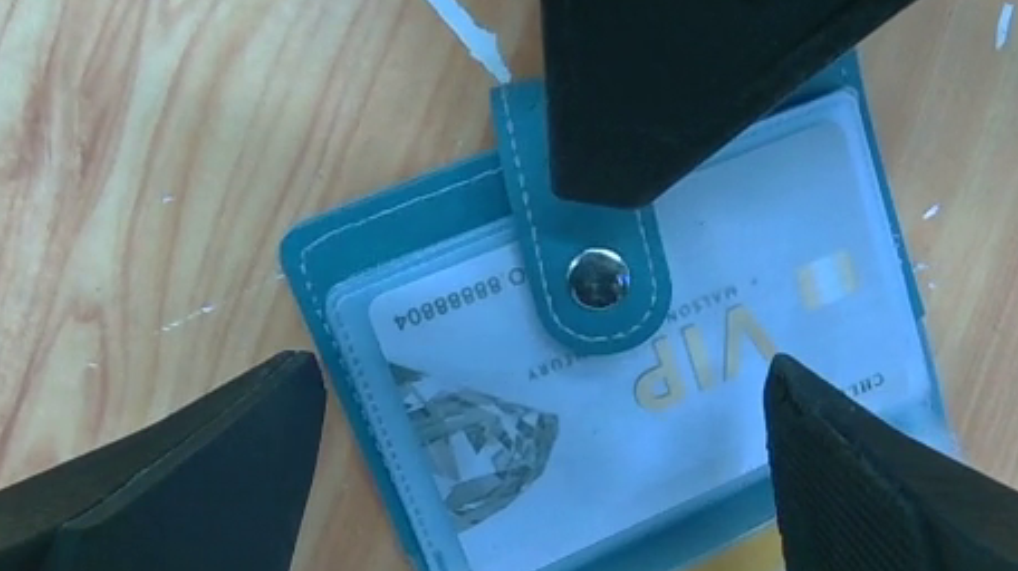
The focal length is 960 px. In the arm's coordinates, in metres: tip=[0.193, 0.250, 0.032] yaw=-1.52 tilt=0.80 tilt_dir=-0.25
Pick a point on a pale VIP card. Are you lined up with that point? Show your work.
Pale VIP card: at (574, 444)
Going straight down, the gripper lands at: (520, 366)
Error right in the image: about 0.009 m
Error up in the image: about -0.013 m
Image right, in the arm's axes = (cos(yaw), sin(yaw)) = (cos(-1.52), sin(-1.52)) = (0.051, -0.999)
Image up, in the arm's axes = (-sin(yaw), cos(yaw)) = (0.999, 0.051)
Move = error right * image right + error up * image up = 0.009 * (0.051, -0.999) + (-0.013) * (0.999, 0.051) = (-0.013, -0.010) m
Goal = tip + move = (0.193, 0.250) + (-0.013, -0.010) = (0.180, 0.240) m
Distance to move = sqrt((-0.013)^2 + (-0.010)^2) = 0.016 m
Lined up (within 0.02 m)? 0.016 < 0.02, so yes
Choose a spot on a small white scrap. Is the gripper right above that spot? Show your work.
Small white scrap: at (483, 43)
Going straight down, the gripper lands at: (520, 366)
Error right in the image: about -0.003 m
Error up in the image: about 0.052 m
Image right, in the arm's axes = (cos(yaw), sin(yaw)) = (cos(-1.52), sin(-1.52)) = (0.051, -0.999)
Image up, in the arm's axes = (-sin(yaw), cos(yaw)) = (0.999, 0.051)
Move = error right * image right + error up * image up = -0.003 * (0.051, -0.999) + 0.052 * (0.999, 0.051) = (0.052, 0.006) m
Goal = tip + move = (0.193, 0.250) + (0.052, 0.006) = (0.245, 0.256) m
Distance to move = sqrt(0.052^2 + 0.006^2) = 0.052 m
Lined up (within 0.02 m)? 0.052 >= 0.02, so no
